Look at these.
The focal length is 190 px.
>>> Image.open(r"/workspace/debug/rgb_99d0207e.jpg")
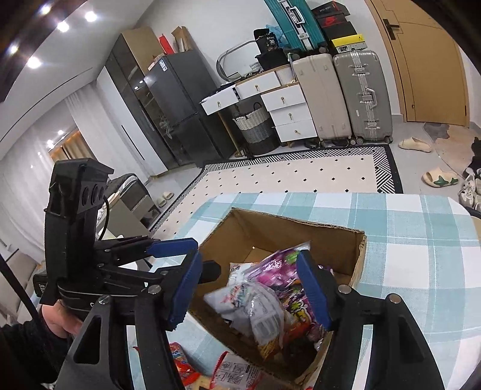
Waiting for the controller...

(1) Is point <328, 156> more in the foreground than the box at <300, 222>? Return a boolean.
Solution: False
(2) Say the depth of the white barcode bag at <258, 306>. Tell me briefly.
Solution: Looks like 0.147 m.
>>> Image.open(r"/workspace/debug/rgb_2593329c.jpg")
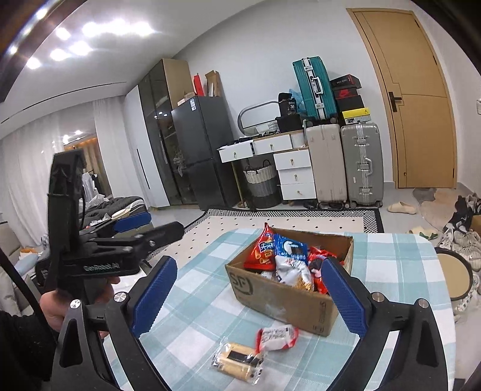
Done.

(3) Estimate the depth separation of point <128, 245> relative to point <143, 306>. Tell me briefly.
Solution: My estimate is 0.058 m.
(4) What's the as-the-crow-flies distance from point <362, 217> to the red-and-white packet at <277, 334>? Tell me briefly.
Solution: They're about 1.479 m apart.
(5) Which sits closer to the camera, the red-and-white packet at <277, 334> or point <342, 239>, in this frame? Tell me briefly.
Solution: The red-and-white packet at <277, 334> is in front.
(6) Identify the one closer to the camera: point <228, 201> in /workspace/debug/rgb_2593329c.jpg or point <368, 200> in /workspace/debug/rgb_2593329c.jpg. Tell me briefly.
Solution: I'd say point <368, 200> in /workspace/debug/rgb_2593329c.jpg.
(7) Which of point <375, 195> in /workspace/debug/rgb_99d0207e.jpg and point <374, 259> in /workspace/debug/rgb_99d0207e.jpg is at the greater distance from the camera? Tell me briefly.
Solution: Point <375, 195> in /workspace/debug/rgb_99d0207e.jpg, it's more distant.
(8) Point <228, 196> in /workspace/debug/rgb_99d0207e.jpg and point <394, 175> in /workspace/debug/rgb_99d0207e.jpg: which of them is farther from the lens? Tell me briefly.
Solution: Point <394, 175> in /workspace/debug/rgb_99d0207e.jpg, I'd say.
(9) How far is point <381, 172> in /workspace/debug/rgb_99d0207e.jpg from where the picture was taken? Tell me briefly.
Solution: Looks like 0.965 m.
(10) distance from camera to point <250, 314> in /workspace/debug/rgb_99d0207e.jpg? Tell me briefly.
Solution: Estimated at 0.146 m.
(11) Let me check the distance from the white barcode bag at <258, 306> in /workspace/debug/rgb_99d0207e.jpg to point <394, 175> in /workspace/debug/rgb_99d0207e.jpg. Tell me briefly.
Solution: My estimate is 1.216 m.
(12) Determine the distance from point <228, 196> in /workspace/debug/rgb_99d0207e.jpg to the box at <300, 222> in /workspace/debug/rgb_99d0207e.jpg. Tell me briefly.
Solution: Best guess: 0.376 m.
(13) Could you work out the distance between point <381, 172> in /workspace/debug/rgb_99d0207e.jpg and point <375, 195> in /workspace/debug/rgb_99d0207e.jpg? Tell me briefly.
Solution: approx 0.935 m
